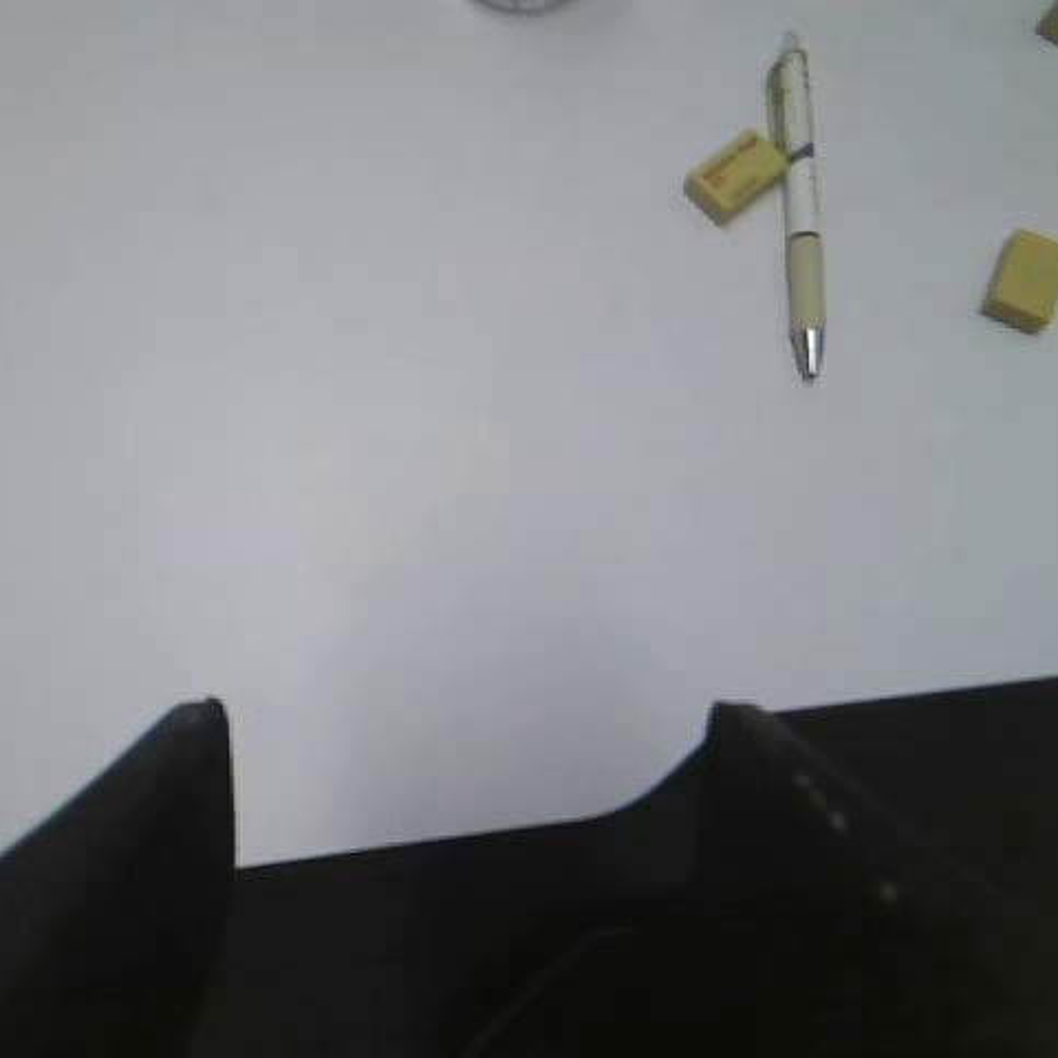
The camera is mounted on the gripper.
How much does the eraser seen at column 730, row 181 measure along its longest side?
1) 21 mm 2) 36 mm
Answer:
2
Planning a pinch grasp on the eraser seen at column 730, row 181: how wide is it?
1) 46 mm 2) 22 mm
Answer:
2
Depth to the eraser seen at column 730, row 181, please.
1) 232 mm 2) 392 mm
Answer:
2
